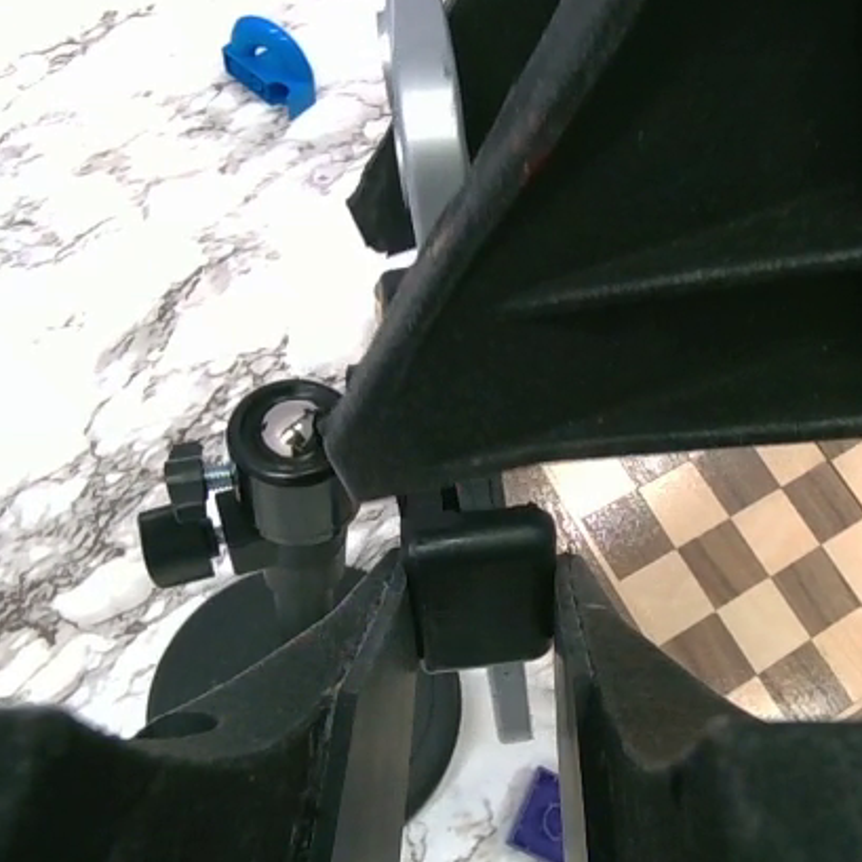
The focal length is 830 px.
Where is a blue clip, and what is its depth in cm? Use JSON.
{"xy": [262, 55], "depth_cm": 42.3}
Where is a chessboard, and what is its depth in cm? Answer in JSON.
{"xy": [844, 578], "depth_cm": 36.1}
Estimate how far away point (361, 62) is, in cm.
45.7
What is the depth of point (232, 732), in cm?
7.3
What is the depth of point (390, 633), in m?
0.11
